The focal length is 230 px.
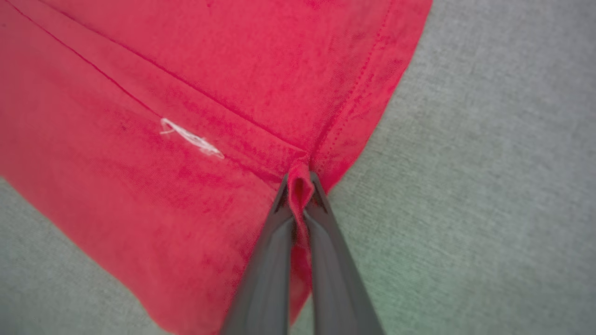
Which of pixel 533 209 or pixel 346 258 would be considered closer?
pixel 346 258

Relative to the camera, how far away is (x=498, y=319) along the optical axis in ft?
0.30

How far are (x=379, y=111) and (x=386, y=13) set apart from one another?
0.04 meters

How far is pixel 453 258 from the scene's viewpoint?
0.307 feet

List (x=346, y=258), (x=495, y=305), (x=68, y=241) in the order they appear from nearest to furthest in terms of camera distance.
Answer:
(x=346, y=258) < (x=495, y=305) < (x=68, y=241)

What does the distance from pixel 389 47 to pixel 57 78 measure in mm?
162

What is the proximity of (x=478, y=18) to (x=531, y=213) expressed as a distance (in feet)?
0.29

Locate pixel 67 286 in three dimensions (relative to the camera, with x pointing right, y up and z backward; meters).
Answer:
(-0.119, -0.063, -0.112)

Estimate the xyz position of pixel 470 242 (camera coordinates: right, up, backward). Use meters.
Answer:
(0.073, -0.032, -0.093)

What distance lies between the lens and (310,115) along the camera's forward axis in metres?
0.10

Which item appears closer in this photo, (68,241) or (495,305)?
(495,305)

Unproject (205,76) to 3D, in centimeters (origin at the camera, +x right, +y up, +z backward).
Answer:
(-4.2, 4.1, -10.5)

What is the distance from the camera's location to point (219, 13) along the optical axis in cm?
10.5

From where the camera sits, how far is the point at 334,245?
66 millimetres

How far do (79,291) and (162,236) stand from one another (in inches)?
2.47

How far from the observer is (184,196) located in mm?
101

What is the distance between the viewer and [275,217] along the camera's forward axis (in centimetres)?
7.8

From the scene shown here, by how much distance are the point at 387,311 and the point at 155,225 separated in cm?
10.8

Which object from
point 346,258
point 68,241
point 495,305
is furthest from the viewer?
point 68,241

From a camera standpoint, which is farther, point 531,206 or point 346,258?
point 531,206

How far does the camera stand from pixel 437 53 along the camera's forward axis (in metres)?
0.10

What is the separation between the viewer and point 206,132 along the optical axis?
4.01 inches

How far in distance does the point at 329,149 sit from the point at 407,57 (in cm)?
5.3
